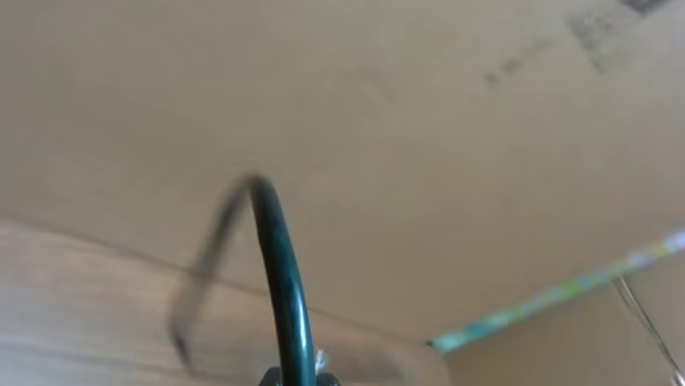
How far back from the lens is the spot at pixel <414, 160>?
70.3 cm.
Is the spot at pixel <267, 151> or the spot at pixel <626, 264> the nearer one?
The spot at pixel <267, 151>.
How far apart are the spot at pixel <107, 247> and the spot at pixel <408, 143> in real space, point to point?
44.0 cm.
